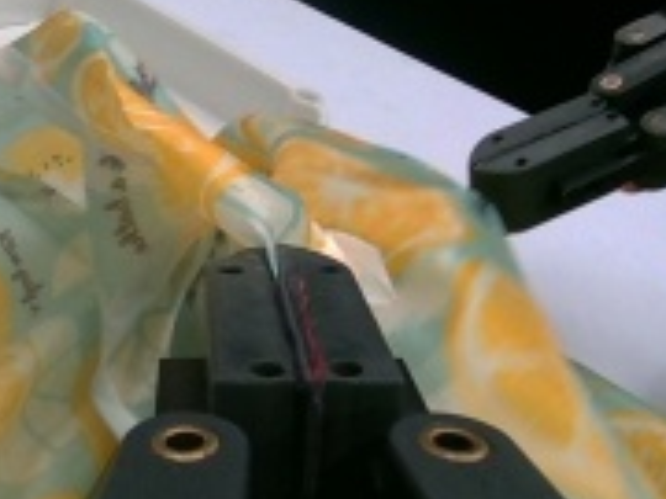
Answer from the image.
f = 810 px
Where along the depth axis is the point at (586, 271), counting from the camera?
About 427 mm.
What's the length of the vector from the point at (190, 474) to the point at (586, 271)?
Roughly 386 mm in a straight line.
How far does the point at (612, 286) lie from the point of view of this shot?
425 mm.
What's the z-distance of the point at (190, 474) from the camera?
Close to 66 mm.
